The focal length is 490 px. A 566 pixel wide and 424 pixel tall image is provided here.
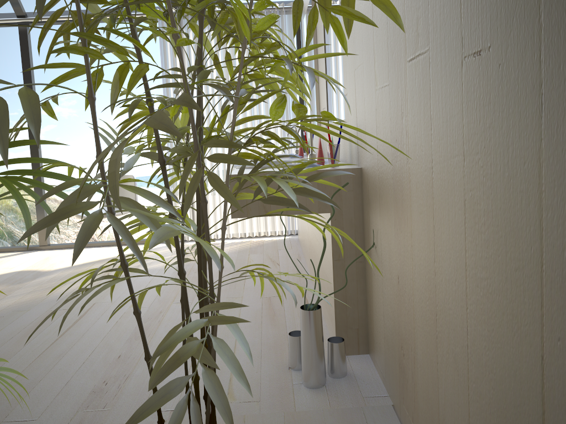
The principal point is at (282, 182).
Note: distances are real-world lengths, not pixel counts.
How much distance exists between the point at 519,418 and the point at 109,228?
48.2 ft

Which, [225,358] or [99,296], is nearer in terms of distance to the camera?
[225,358]

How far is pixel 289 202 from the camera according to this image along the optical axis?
81 cm

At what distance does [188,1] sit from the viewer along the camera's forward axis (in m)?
0.81

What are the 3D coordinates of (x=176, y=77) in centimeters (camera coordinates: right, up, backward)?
(-17, 16, -77)

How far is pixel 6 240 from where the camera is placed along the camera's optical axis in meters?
13.1

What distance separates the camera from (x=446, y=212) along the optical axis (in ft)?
3.42

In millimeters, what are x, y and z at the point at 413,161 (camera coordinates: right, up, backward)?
(337, 55, -1260)

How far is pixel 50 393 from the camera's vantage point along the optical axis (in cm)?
183

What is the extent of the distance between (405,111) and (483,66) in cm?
48

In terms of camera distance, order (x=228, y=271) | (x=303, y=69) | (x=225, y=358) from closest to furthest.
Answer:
(x=225, y=358) < (x=303, y=69) < (x=228, y=271)

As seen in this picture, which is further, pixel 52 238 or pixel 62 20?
pixel 52 238

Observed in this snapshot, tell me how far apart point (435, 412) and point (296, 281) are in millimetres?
1935

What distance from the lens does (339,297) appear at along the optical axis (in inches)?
78.6

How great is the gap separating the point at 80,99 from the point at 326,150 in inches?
494

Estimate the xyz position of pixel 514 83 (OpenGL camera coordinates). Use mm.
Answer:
(347, 149, -732)

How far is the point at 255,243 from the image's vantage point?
4.33 m

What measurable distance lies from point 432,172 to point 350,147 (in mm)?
1077

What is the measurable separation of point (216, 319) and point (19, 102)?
47.4 feet

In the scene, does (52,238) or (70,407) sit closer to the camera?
(70,407)

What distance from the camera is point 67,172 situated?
13.8 meters

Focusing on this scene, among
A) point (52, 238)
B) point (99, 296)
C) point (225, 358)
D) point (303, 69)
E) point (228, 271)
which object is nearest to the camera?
point (225, 358)

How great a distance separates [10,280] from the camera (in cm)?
350
